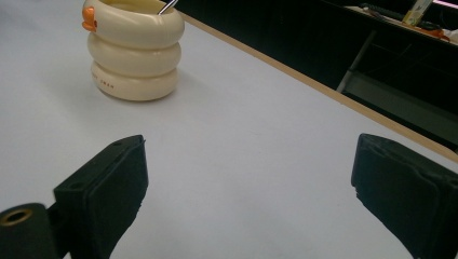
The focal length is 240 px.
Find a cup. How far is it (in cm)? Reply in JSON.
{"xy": [134, 48], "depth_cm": 23.8}
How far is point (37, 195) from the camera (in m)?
0.167
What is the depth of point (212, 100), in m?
0.324
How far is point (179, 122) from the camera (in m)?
0.271
